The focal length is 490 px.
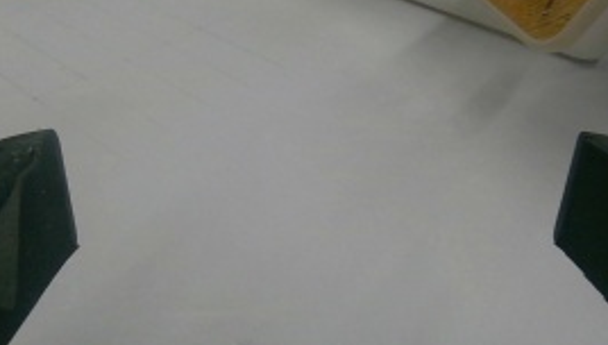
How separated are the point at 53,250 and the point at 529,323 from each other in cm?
17.1

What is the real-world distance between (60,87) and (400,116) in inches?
7.52

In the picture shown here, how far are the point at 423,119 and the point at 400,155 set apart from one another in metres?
0.038

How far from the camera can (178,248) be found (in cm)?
19.6

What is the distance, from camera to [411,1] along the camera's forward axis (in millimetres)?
400

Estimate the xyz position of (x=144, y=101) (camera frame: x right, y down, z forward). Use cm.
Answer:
(-8.7, -3.9, 26.7)

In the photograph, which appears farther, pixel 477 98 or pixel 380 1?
pixel 380 1

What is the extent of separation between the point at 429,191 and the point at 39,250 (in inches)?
7.45

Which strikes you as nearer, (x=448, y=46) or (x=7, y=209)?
(x=7, y=209)

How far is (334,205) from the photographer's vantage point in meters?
0.222

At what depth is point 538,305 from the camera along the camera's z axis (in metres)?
0.193

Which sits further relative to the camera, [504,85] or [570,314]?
[504,85]

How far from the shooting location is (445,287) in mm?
195

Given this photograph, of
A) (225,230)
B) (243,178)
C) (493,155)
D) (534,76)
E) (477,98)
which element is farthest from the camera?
(534,76)

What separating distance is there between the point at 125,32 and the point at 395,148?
0.636 feet

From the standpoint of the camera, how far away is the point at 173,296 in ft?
0.589

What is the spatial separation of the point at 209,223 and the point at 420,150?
11.8 cm

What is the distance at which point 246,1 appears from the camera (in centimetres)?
37.3

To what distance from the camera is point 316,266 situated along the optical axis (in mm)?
196

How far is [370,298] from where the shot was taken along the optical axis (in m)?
0.187

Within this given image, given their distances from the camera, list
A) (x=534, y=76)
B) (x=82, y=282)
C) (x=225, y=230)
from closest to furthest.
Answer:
(x=82, y=282), (x=225, y=230), (x=534, y=76)

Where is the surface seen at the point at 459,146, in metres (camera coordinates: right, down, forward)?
(0.083, -0.014, 0.264)

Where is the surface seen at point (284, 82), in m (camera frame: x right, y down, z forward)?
(-0.012, -0.054, 0.294)
